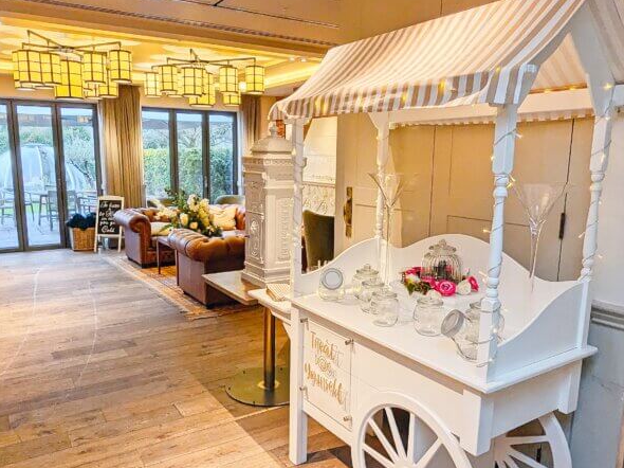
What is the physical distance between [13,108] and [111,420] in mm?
6840

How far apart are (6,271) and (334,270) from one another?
6174 mm

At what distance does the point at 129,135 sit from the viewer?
8.86 m

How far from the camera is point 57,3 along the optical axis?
382 centimetres

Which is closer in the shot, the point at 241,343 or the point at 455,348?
the point at 455,348

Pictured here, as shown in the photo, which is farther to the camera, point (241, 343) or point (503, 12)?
point (241, 343)

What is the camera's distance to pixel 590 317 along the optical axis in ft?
6.50

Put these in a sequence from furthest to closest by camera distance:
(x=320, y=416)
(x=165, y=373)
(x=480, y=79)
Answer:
(x=165, y=373) → (x=320, y=416) → (x=480, y=79)

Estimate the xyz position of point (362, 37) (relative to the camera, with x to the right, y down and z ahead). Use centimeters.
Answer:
(30, -117, 307)

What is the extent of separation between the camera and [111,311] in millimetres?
5136

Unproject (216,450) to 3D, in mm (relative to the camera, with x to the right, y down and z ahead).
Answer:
(-535, 1207, 2755)

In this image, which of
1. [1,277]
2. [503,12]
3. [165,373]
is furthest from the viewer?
[1,277]

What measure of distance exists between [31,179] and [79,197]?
2.64 feet

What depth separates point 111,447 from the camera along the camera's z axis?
9.11ft

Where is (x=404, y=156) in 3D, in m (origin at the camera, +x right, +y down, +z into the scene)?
(0.51, -0.42, 2.79)

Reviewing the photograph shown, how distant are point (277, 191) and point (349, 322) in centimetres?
173

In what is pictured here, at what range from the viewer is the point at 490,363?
1640 mm

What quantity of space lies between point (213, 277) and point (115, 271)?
3515mm

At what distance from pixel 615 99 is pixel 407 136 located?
3.64ft

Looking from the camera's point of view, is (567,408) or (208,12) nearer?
(567,408)

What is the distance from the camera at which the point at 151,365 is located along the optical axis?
12.6ft

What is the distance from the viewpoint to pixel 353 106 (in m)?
1.99

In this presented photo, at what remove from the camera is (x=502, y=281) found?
224 centimetres
